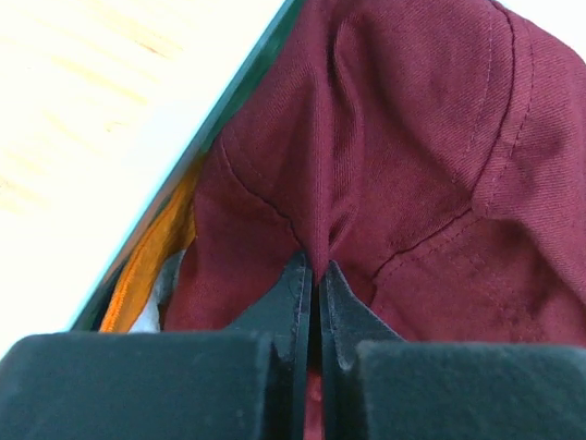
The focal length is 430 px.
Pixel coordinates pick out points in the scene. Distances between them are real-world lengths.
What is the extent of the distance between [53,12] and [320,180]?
0.181 metres

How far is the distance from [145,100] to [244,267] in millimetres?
127

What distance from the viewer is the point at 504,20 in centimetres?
11.7

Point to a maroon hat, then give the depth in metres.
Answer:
[432, 168], 0.140 metres

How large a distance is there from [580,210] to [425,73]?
2.45 inches

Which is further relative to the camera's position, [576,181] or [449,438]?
[576,181]

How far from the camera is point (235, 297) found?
15.7 cm

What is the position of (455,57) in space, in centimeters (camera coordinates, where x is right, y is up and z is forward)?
(4.8, 4.8, 12.0)

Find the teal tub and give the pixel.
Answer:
[273, 32]

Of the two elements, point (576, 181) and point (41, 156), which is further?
point (41, 156)

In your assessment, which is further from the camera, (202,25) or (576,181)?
(202,25)

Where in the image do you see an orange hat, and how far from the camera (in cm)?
(156, 247), 17.6 cm

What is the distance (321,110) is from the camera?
0.135 m

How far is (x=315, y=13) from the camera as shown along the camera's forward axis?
0.451 feet

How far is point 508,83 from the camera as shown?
0.115 metres

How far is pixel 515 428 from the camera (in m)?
0.029

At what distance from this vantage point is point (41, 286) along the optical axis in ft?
0.732

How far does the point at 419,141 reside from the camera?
0.132 meters

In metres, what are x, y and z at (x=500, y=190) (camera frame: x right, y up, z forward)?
(0.062, 0.009, 0.123)

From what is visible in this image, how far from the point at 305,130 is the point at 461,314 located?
100mm
